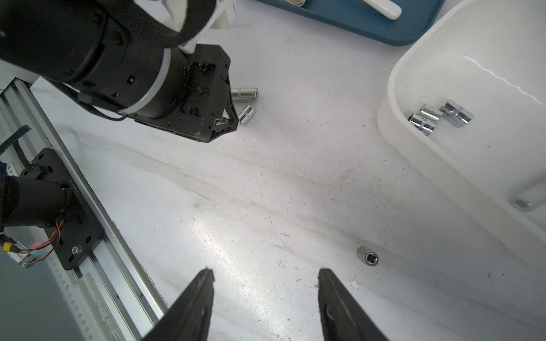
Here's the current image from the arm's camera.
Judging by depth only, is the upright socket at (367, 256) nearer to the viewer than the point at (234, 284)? yes
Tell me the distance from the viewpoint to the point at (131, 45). 0.102 m
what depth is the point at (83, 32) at 0.088 m
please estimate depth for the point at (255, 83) 0.288 m
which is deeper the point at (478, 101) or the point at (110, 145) the point at (110, 145)
